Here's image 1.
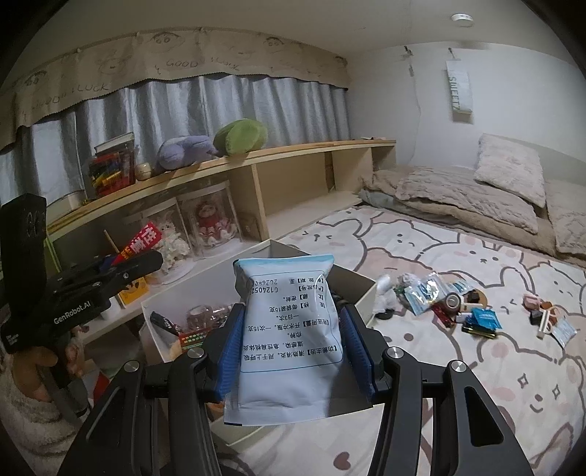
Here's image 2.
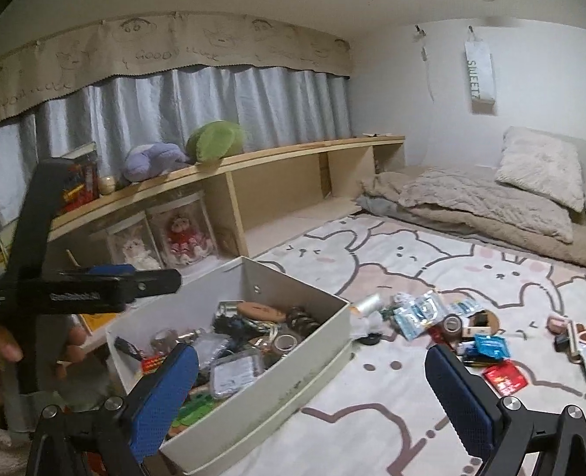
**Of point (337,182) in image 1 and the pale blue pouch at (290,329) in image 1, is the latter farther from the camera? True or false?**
False

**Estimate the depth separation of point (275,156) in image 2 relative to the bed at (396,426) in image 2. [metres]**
0.488

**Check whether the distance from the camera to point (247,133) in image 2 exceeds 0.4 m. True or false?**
True

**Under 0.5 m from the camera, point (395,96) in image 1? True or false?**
False

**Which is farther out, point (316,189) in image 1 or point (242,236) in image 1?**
point (316,189) in image 1

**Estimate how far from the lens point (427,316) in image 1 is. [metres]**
0.402

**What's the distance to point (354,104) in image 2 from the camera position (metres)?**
1.415

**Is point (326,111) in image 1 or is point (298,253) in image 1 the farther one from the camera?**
point (326,111) in image 1

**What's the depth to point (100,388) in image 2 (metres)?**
0.527

